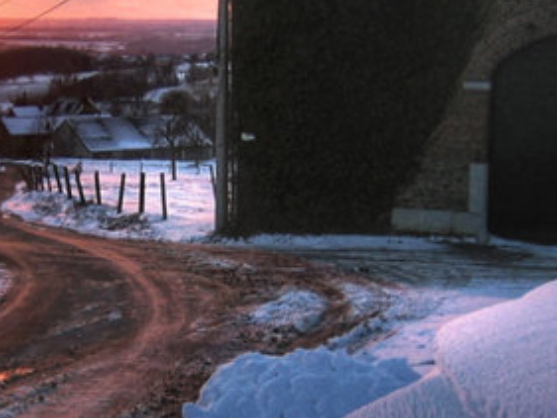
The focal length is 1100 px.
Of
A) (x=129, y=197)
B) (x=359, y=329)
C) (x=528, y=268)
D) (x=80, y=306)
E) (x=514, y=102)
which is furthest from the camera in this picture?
(x=129, y=197)

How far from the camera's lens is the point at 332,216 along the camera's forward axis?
24.1m

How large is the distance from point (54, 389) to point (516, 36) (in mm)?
14528

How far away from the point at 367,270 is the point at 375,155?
514 cm

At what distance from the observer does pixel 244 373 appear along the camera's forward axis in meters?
9.92

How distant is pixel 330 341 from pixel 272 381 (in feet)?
12.3

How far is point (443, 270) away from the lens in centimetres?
1895

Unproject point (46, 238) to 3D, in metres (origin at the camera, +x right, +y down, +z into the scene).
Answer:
(-5.55, 0.70, 25.96)

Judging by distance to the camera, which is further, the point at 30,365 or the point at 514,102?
the point at 514,102

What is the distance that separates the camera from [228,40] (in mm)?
24559

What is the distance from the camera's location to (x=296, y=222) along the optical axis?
24402 mm

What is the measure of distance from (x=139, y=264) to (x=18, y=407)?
10501mm

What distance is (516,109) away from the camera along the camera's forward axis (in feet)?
78.8

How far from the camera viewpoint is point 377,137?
23633 mm

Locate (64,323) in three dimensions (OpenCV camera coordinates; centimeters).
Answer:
(-289, 156, 1466)

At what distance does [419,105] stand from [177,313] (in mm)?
9808

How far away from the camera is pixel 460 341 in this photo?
853 centimetres

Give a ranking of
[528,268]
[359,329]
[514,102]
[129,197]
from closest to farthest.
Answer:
1. [359,329]
2. [528,268]
3. [514,102]
4. [129,197]

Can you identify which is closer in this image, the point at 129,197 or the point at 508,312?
the point at 508,312

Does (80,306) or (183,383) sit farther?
(80,306)

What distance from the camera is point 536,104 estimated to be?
24419mm

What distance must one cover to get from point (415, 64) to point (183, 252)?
6143mm

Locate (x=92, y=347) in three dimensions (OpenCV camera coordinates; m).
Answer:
(-2.24, 1.67, 13.05)
